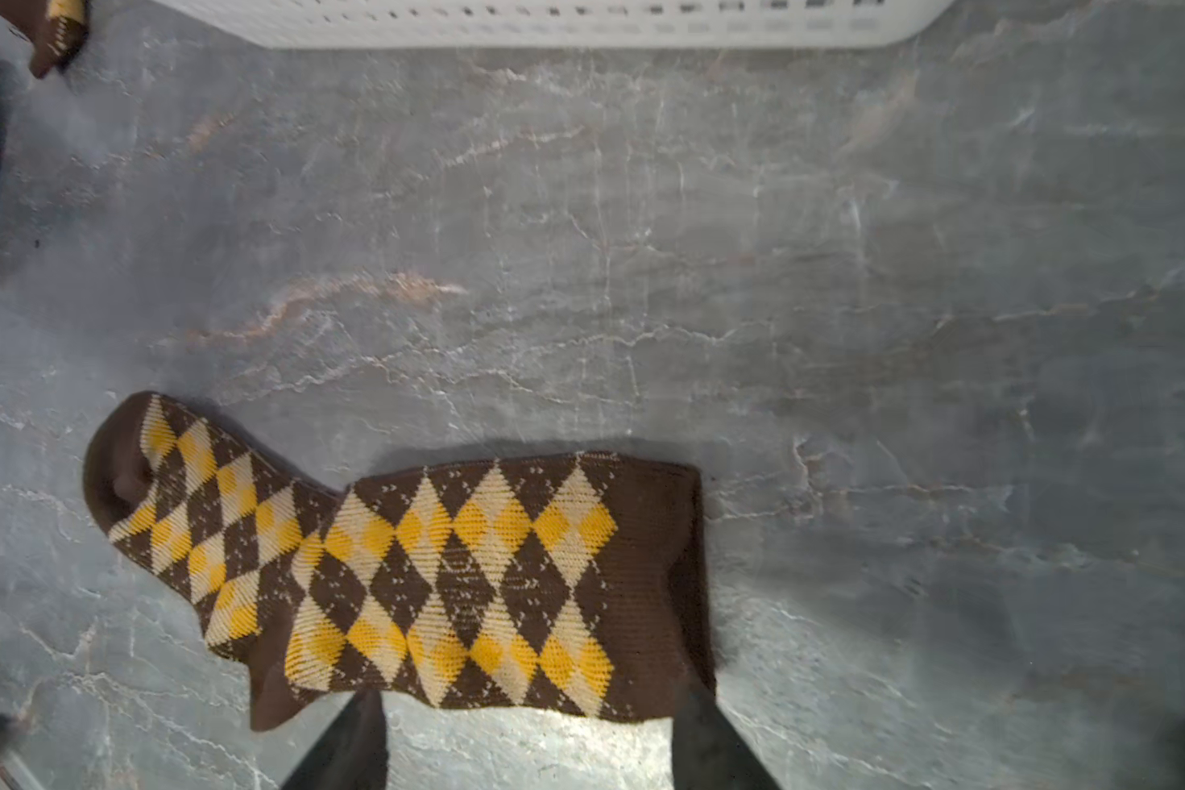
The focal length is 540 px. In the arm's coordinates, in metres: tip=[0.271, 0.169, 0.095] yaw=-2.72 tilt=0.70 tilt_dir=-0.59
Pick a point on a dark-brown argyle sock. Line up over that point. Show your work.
Dark-brown argyle sock: pixel (441, 580)
Where the gripper would land: (625, 624)
Offset right in the picture ≈ -0.064 m
Offset up in the picture ≈ 0.007 m
Picture right, in the arm's axes = (cos(yaw), sin(yaw)) = (cos(-2.72), sin(-2.72)) = (-0.912, -0.409)
Picture up, in the arm's axes = (-sin(yaw), cos(yaw)) = (0.409, -0.912)
Move = offset right × picture right + offset up × picture up = -0.064 × (-0.912, -0.409) + 0.007 × (0.409, -0.912) = (0.061, 0.020) m
New position = tip + move = (0.271, 0.169) + (0.061, 0.020) = (0.332, 0.189) m
Distance to move = √(0.061² + 0.020²) = 0.064 m
Lined up already (within 0.02 m)? 0.064 ≥ 0.02, so no
